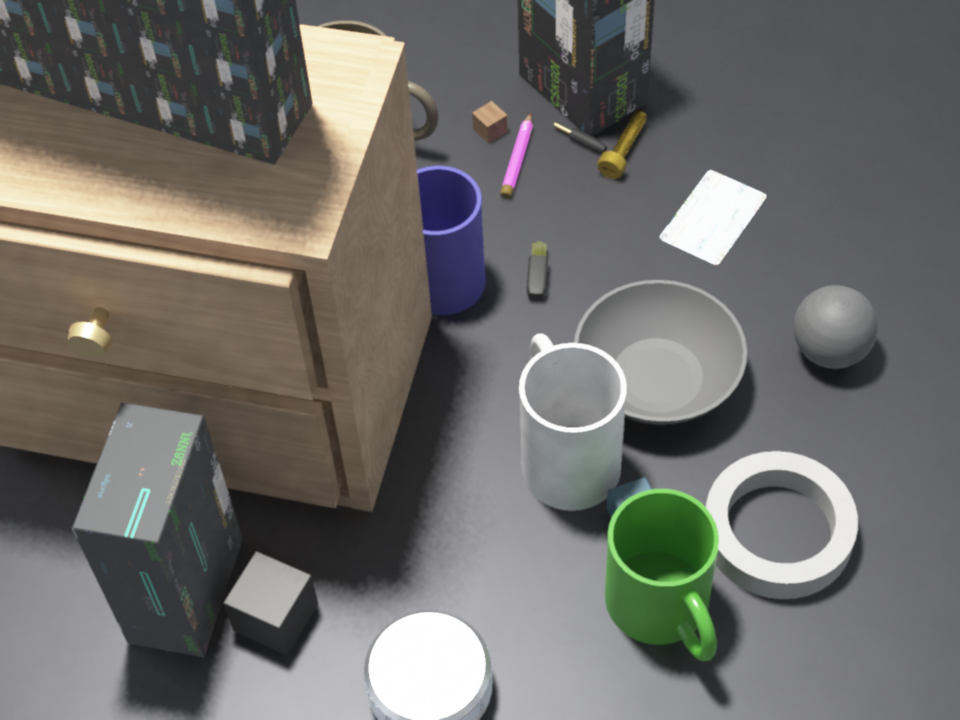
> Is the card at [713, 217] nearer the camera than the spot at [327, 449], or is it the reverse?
the spot at [327, 449]
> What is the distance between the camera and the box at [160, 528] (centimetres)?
103 cm
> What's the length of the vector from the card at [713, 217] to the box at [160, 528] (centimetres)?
56 cm
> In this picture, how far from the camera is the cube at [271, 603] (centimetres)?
113 cm
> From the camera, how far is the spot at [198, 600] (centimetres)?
112 cm
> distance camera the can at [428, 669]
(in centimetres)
111 cm
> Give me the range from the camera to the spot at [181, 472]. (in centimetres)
105 cm
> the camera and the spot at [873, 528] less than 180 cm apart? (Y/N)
Y
